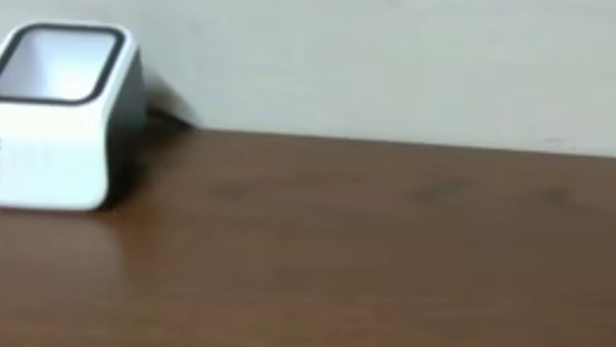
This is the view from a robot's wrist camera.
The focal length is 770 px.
1. Give me the depth of point (282, 192). [metres] Tell me briefly.
Looks like 0.528m.
2. Point (459, 105) and point (17, 326): which of them is farther from the lens? Tell me briefly.
Point (459, 105), by depth.
3. Checking: how far is point (166, 126) from my camera right now (metres)? Tell me briefly.
Its depth is about 0.630m.
4. Say the depth of point (175, 81). [metres] Tell me briefly.
That's 0.615m.
5. Which of point (581, 197) and point (298, 319) is at the front, depth-wise? Tell me briefly.
Looks like point (298, 319).
6. In three-dimensional space, how far apart are point (282, 192) and point (166, 126) (metres)? Tell me briefly.
Straight line: 0.144m.
7. Judging from the image, how far is point (175, 81) from point (298, 319) (metres)? Tell me briefly.
~0.276m
